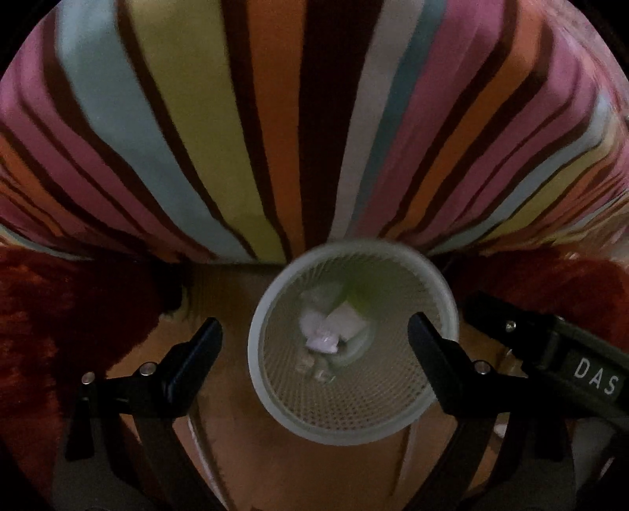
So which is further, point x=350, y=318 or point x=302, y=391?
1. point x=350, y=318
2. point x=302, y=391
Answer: 1. point x=350, y=318
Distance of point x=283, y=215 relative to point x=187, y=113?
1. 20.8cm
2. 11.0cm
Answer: 2. 11.0cm
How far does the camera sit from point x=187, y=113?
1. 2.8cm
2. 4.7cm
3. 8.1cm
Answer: 3. 8.1cm
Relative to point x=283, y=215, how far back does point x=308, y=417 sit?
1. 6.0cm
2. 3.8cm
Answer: 1. 6.0cm
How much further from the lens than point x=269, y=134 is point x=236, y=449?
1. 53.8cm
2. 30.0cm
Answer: 2. 30.0cm
